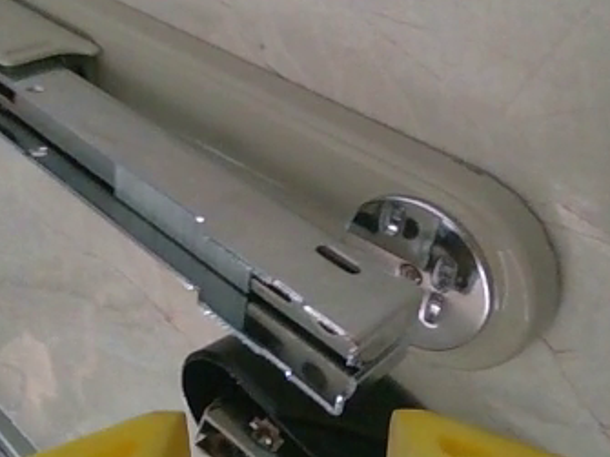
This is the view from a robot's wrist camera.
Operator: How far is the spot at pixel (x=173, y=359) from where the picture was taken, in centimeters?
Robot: It's about 20.4 centimeters away.
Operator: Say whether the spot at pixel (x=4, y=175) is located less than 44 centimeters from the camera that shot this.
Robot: yep
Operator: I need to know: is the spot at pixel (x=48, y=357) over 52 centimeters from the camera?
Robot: nope
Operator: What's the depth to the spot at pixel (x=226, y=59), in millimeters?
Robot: About 139 millimeters from the camera.
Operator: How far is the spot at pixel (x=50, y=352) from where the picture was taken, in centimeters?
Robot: I'd estimate 26.2 centimeters.
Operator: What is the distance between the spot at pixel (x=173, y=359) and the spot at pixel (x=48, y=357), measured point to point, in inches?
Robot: Straight line: 3.4 inches.
